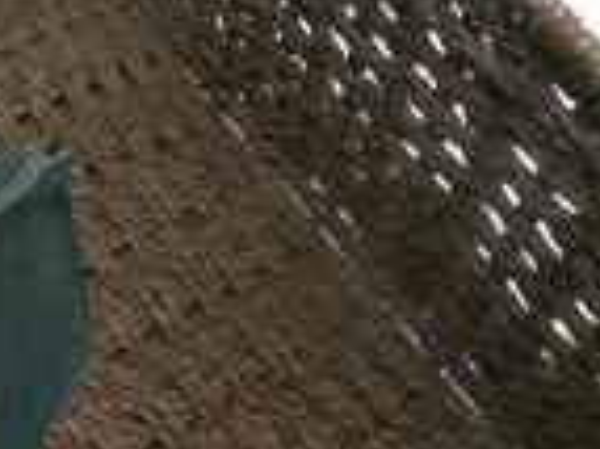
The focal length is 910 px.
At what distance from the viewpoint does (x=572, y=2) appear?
0.321 meters

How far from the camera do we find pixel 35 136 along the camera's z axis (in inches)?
10.56

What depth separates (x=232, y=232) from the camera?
0.258m

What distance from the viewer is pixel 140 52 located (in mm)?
286

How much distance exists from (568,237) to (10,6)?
197 mm

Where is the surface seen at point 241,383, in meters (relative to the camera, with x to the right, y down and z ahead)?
(-0.015, 0.041, 0.235)

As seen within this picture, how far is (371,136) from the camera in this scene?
221mm

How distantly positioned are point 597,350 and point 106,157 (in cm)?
15.1

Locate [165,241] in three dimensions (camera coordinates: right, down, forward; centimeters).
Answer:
(-3.7, 0.5, 25.4)

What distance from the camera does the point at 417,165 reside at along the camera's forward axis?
20.9 centimetres

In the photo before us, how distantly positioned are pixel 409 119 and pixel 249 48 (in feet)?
0.224

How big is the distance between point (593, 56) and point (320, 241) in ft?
0.400

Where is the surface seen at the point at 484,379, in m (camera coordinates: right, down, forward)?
(0.048, 0.040, 0.230)

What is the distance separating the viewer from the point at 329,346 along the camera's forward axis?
24.3 centimetres

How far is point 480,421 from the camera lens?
23.5cm

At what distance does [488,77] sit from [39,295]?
103 mm

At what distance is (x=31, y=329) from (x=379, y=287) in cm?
16.3

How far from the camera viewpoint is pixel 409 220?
0.734ft
